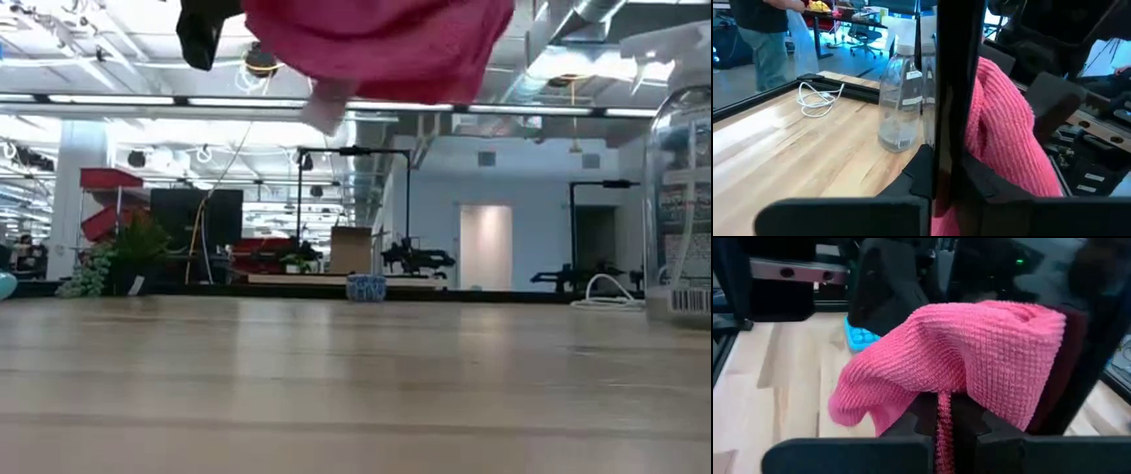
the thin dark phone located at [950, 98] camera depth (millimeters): 65
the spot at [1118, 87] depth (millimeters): 131
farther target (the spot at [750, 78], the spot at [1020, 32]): spot at [750, 78]
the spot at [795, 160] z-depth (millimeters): 381
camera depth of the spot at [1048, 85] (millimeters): 128
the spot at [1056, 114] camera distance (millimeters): 131
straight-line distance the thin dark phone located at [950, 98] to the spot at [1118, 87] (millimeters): 133
